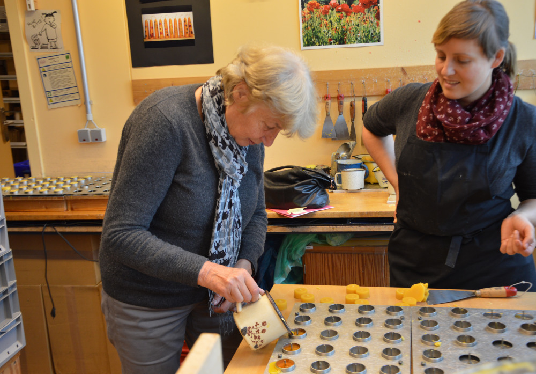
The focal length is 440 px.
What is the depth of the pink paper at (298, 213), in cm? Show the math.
Endpoints: (266, 210), (332, 206)
Real size ≈ 34.3 cm
Apparent size = √((332 - 266)² + (210 - 206)²) = 66 px
Depth = focal length · real size / apparent size = 440 · 34.3 / 66 = 228.7 cm
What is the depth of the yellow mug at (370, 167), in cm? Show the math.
Endpoints: (368, 154), (372, 183)
Real size ≈ 18.4 cm
Apparent size = √((372 - 368)² + (183 - 154)²) = 29 px
Depth = focal length · real size / apparent size = 440 · 18.4 / 29 = 279.2 cm
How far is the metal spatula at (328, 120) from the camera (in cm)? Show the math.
Endpoints: (327, 82), (327, 138)
Real size ≈ 35.7 cm
Apparent size = 138 - 82 = 56 px
Depth = focal length · real size / apparent size = 440 · 35.7 / 56 = 280.5 cm
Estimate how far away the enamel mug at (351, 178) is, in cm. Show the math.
Endpoints: (334, 178), (364, 178)
Real size ≈ 17.8 cm
Apparent size = 364 - 334 = 30 px
Depth = focal length · real size / apparent size = 440 · 17.8 / 30 = 261.1 cm
